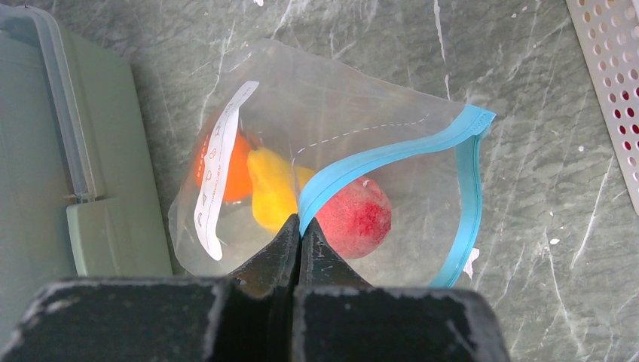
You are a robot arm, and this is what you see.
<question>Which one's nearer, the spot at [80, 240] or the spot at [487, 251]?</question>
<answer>The spot at [80, 240].</answer>
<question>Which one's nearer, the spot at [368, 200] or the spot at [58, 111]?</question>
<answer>The spot at [368, 200].</answer>
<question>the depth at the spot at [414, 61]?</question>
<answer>331 mm.</answer>
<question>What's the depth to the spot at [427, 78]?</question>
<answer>331 mm.</answer>
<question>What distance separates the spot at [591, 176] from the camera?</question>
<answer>314 mm.</answer>
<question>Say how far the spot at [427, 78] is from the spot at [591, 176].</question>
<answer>186 mm.</answer>
